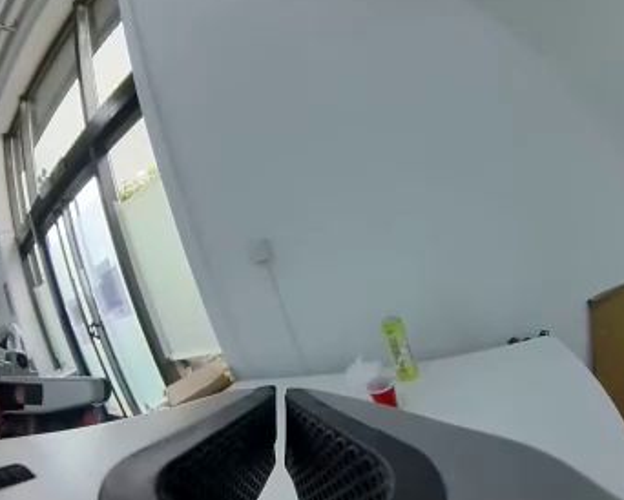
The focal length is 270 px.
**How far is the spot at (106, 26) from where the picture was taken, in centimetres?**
Roughly 165 centimetres

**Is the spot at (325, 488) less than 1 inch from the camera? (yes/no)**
No

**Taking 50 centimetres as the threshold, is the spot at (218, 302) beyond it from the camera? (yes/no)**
Yes

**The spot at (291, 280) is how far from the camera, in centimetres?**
Roughly 101 centimetres

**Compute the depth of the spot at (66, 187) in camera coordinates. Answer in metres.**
Roughly 1.84 metres

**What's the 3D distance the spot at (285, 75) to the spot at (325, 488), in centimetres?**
Roughly 110 centimetres

